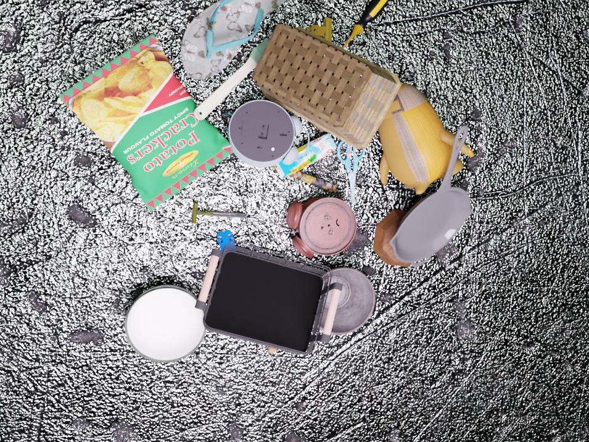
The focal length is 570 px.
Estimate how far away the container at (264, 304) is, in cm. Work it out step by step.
Edges: (203, 282), (324, 313)
Physical span parallel to the image plane ≈ 23.1 cm
Span in pixels = sqrt((324 - 203)^2 + (313 - 282)^2) = 125 px
Distance = focal length * physical span / span in pixels = 570 * 23.1 / 125 = 105.3 cm
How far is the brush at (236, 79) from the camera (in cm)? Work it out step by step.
Edges: (267, 42), (195, 117)
Physical span parallel to the image plane ≈ 19.3 cm
Span in pixels = sqrt((267 - 195)^2 + (117 - 42)^2) = 104 px
Distance = focal length * physical span / span in pixels = 570 * 19.3 / 104 = 105.8 cm
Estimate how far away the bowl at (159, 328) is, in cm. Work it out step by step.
Edges: (123, 326), (204, 326)
Physical span parallel to the image plane ≈ 15.8 cm
Span in pixels = 204 - 123 = 81 px
Distance = focal length * physical span / span in pixels = 570 * 15.8 / 81 = 111.2 cm
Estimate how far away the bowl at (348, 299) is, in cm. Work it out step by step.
Edges: (346, 267), (346, 334)
Physical span parallel to the image plane ≈ 14.1 cm
Span in pixels = 334 - 267 = 67 px
Distance = focal length * physical span / span in pixels = 570 * 14.1 / 67 = 120.0 cm
